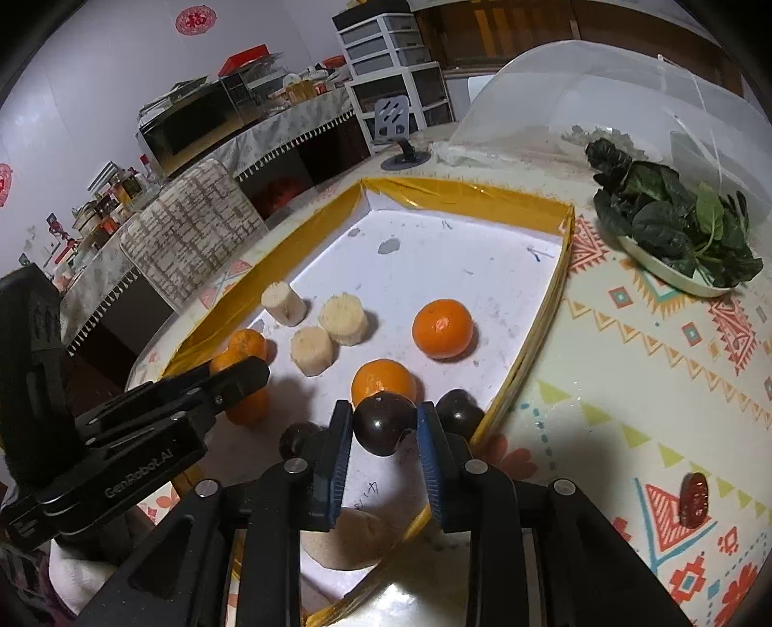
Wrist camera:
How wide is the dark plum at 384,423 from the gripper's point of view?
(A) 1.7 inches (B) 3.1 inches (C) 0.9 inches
(C)

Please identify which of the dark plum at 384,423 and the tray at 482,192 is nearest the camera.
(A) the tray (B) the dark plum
(B)

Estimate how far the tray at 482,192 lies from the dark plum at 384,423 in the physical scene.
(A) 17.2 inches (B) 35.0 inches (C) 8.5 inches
(C)

